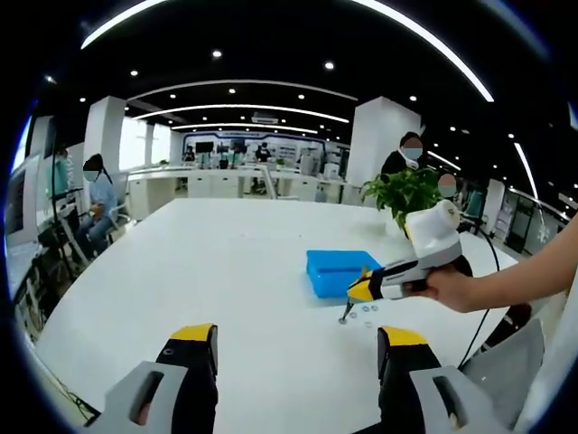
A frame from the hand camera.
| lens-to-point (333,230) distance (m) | 0.772 |
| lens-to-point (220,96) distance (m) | 3.353 |
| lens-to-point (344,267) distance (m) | 0.493 |
